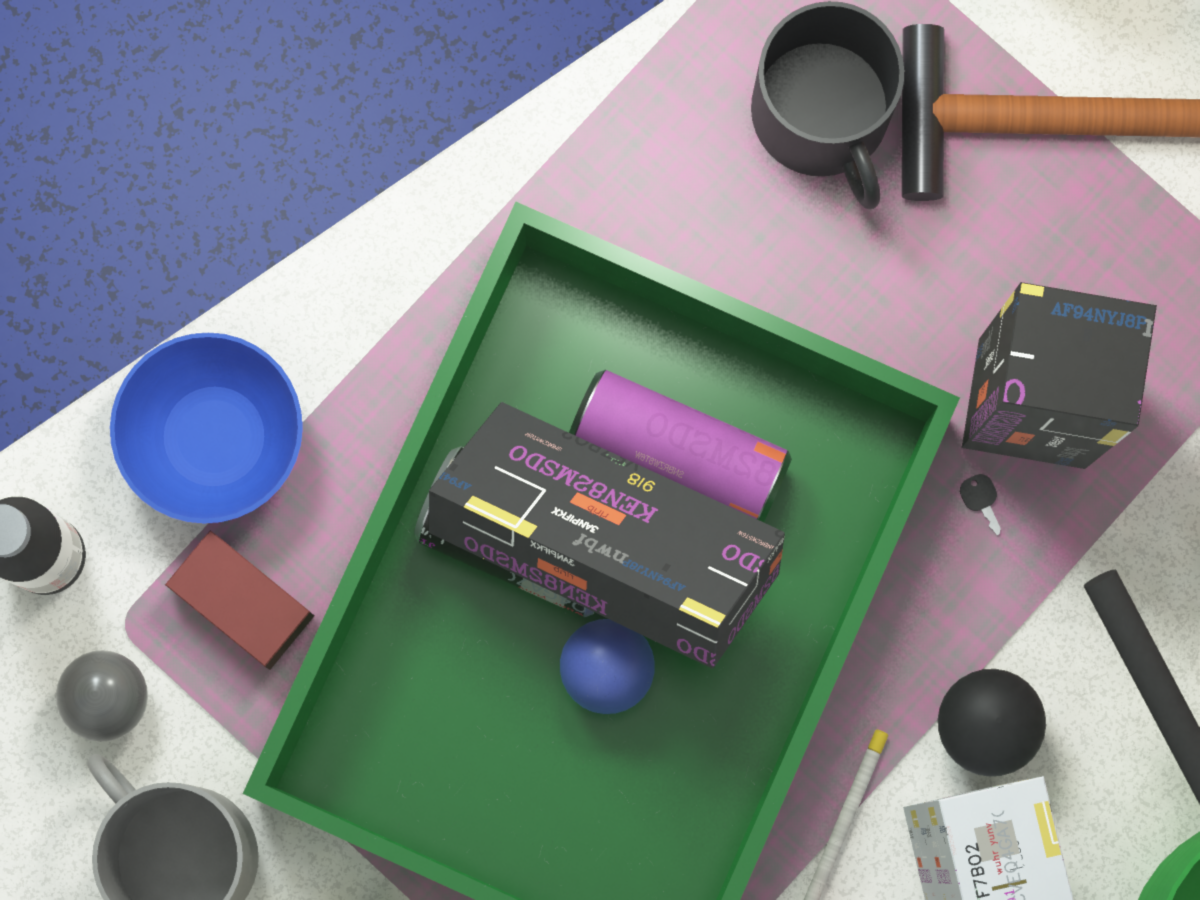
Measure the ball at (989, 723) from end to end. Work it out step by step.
Real size: about 6.5 cm
Edges: (938, 723), (1045, 723)
Size in pixels = 1045 - 938 = 107 px
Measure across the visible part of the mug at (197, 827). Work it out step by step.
Real size: about 9.3 cm
Edges: (100, 827), (251, 827)
Size in pixels = 251 - 100 = 151 px
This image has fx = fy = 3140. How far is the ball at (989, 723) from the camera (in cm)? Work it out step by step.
Depth = focal length * real size / size in pixels = 3140 * 6.5 / 107 = 190.7 cm
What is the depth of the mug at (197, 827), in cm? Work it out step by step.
Depth = focal length * real size / size in pixels = 3140 * 9.3 / 151 = 193.4 cm
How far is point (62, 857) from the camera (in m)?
1.97
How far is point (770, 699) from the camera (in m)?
1.98
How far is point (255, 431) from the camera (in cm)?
199.5
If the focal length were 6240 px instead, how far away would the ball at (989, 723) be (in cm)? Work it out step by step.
Depth = focal length * real size / size in pixels = 6240 * 6.5 / 107 = 379.1 cm
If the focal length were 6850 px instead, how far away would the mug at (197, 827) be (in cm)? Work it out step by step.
Depth = focal length * real size / size in pixels = 6850 * 9.3 / 151 = 421.9 cm
